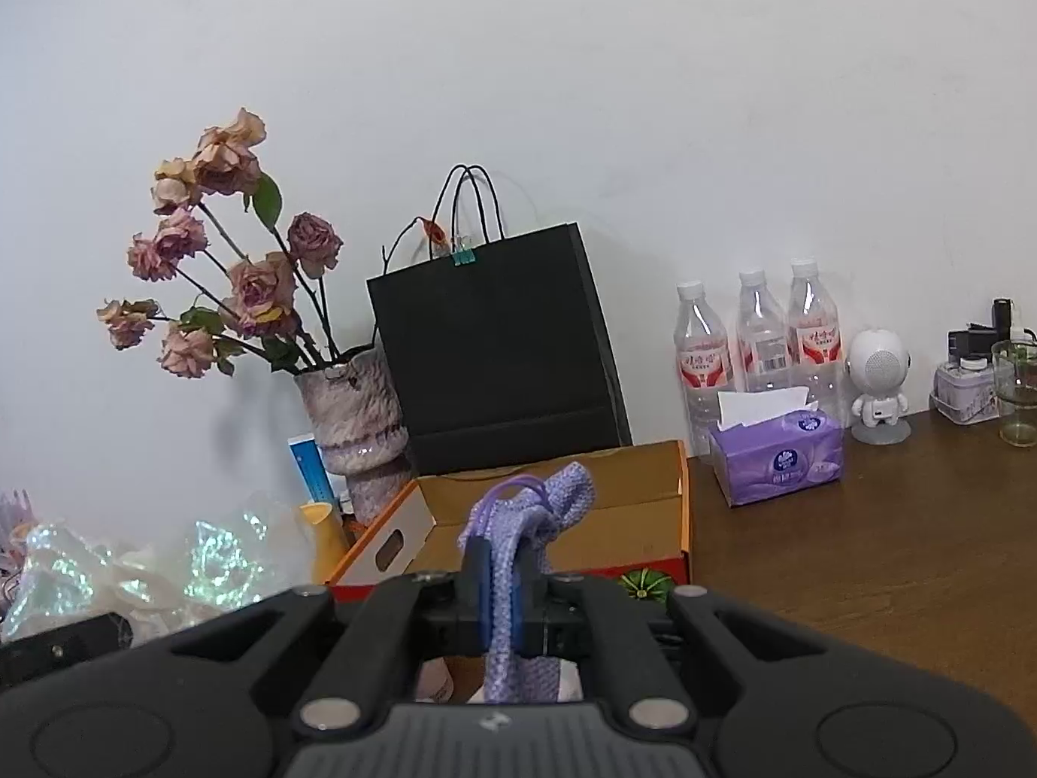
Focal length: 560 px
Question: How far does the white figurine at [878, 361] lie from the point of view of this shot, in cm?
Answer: Around 54.6 cm.

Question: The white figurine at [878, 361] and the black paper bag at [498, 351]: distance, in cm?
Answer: Straight line: 45.6 cm.

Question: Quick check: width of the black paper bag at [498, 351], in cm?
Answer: Something like 26.0 cm.

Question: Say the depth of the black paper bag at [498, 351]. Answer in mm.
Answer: I'd estimate 625 mm.

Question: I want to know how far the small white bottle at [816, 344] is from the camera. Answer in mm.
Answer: About 579 mm from the camera.

